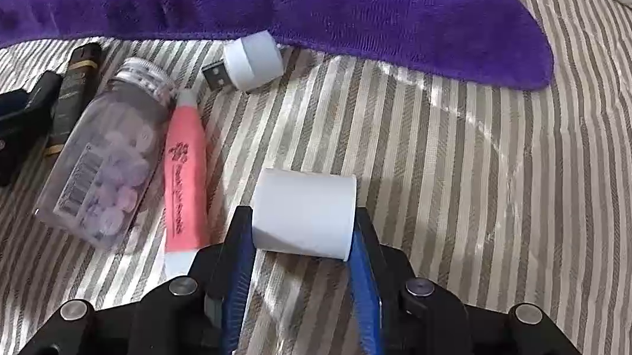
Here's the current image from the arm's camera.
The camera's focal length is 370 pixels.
Query: Which edge of the image, left or right, should be trimmed inward to remove the pink tube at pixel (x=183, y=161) while keeping the white roll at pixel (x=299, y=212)?
1. right
2. left
Result: 2.
Query: If you packed items into a bag while scanning the picture left to right, would the white roll go in after the pink tube?
1. yes
2. no
Result: 1.
